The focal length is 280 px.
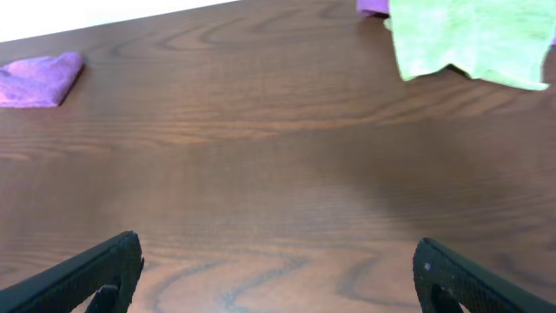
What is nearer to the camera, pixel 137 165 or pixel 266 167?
pixel 266 167

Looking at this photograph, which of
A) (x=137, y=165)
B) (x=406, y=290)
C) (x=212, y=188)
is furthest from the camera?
(x=137, y=165)

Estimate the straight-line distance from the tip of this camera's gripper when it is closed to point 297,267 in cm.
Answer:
26.2

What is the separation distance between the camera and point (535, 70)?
15.34 inches

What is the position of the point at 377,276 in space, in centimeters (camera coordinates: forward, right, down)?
(31.6, 11.5, 13.7)

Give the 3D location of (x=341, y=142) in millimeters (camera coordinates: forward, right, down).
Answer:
(403, 95, -19)

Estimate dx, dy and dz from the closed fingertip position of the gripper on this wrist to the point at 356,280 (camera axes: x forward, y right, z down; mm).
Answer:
(224, 93, 107)

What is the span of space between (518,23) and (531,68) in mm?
67

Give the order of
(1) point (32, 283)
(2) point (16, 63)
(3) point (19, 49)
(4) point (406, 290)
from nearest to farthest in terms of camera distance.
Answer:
(1) point (32, 283) → (4) point (406, 290) → (2) point (16, 63) → (3) point (19, 49)

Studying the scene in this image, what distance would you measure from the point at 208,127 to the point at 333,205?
234 millimetres

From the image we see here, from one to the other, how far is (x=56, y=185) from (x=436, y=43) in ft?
2.067

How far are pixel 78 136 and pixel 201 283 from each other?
1.176 feet

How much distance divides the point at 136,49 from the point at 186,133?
0.869ft

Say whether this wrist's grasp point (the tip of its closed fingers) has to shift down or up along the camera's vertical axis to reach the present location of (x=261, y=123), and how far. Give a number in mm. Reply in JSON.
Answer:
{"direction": "up", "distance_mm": 85}

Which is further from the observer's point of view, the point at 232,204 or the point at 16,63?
the point at 16,63

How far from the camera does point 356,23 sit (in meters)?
0.509

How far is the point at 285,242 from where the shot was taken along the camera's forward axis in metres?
0.352

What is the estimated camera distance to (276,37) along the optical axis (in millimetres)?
527

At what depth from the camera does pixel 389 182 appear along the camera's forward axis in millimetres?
365

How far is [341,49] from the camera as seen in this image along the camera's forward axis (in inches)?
19.14

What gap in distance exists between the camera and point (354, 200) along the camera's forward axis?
0.362 meters

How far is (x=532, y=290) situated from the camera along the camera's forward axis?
28.6 cm

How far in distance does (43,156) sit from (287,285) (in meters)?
0.478

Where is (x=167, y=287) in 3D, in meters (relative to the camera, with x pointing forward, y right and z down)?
(0.351, -0.136, 0.166)

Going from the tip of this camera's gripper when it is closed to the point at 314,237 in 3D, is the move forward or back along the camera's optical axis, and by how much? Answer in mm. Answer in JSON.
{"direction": "forward", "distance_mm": 254}

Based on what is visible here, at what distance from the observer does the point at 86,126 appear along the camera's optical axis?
50.6 centimetres

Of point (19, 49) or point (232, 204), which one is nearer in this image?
point (232, 204)
